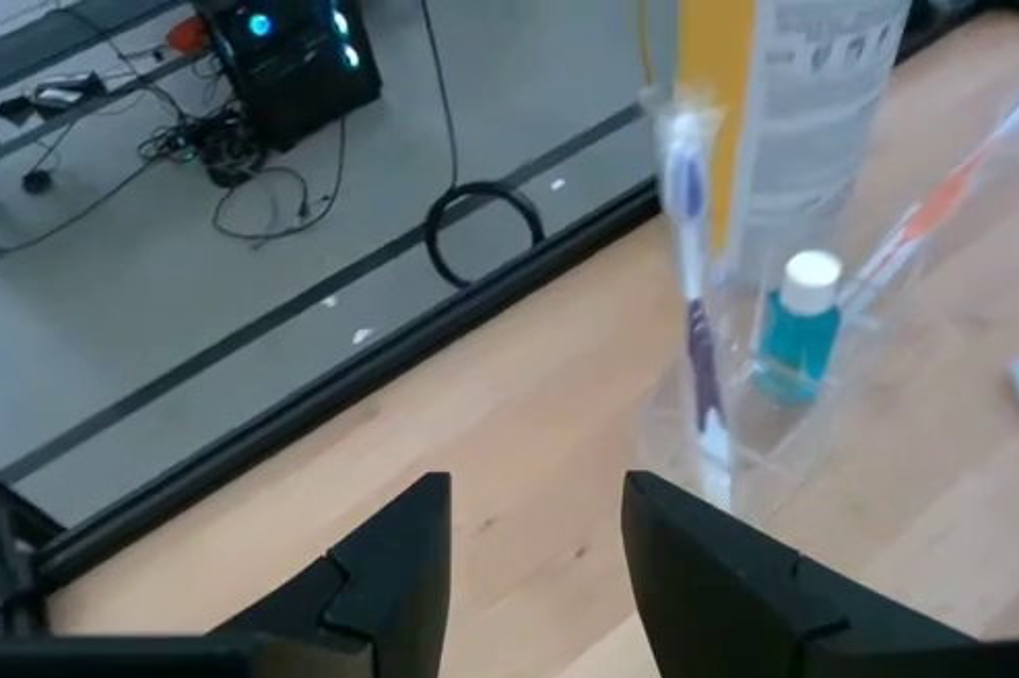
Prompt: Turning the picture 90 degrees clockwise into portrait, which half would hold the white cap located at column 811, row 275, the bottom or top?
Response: Bottom.

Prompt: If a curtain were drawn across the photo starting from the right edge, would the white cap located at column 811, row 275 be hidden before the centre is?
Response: Yes.

